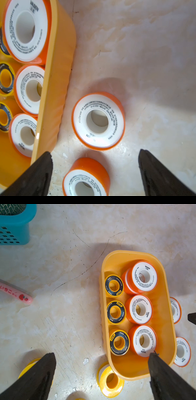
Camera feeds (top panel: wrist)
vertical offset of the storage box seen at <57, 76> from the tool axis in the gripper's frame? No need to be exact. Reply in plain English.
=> Target offset 5 centimetres up.
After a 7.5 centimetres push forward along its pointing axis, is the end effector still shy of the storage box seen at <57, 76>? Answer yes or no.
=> no
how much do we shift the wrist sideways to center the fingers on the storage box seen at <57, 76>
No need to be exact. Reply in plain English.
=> About 4 centimetres left, I think.
